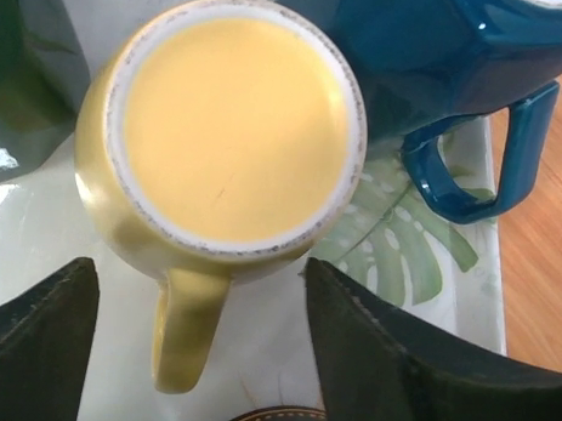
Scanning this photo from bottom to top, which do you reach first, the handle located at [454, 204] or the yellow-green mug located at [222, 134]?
the handle
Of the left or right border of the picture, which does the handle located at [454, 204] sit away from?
left
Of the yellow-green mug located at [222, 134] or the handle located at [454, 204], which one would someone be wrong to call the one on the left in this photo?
the handle
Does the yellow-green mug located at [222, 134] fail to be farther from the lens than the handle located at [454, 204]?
yes
